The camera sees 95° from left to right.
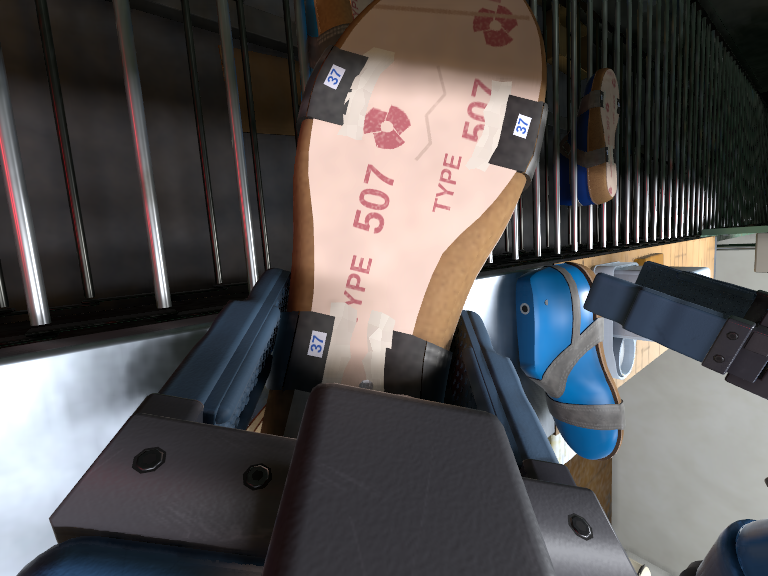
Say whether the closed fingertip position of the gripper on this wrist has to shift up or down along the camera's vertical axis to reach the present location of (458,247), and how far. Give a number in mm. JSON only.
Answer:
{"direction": "up", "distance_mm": 27}

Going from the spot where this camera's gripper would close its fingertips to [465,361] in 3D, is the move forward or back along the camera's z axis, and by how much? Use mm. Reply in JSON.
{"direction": "back", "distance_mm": 31}

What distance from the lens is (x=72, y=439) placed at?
18.3cm

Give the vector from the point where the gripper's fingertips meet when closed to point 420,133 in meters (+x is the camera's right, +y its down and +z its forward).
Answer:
(0.020, -0.070, -0.027)

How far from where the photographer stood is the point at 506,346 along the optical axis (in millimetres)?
425

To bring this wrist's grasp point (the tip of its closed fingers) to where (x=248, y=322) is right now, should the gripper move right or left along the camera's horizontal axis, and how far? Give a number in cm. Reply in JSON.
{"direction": "left", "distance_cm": 3.6}

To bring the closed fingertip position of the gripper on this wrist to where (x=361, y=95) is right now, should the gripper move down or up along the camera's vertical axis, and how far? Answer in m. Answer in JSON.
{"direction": "up", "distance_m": 0.083}

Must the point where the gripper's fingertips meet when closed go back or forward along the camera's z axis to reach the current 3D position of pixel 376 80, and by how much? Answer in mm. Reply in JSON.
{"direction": "back", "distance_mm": 27}

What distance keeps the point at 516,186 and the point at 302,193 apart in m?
0.08

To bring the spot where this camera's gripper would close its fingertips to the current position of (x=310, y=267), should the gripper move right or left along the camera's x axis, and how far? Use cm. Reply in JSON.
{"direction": "left", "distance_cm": 2.0}

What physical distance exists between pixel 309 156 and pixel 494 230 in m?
0.07

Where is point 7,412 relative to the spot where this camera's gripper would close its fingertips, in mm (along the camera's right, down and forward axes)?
(-172, 46, 10)

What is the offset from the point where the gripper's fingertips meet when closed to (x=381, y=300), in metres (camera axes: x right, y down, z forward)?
(0.005, -0.008, -0.033)

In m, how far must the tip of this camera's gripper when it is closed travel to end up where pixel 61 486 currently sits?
0.18

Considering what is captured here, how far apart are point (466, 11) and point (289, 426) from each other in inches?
6.53

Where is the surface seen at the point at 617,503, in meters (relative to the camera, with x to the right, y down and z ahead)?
(1.853, 1.711, 2.817)

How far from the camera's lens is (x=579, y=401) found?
41.7 centimetres

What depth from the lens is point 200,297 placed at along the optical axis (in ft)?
1.84

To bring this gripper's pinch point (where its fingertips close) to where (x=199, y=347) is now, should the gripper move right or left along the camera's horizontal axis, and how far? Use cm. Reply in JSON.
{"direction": "left", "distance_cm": 4.4}

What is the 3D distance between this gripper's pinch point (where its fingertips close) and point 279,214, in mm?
529
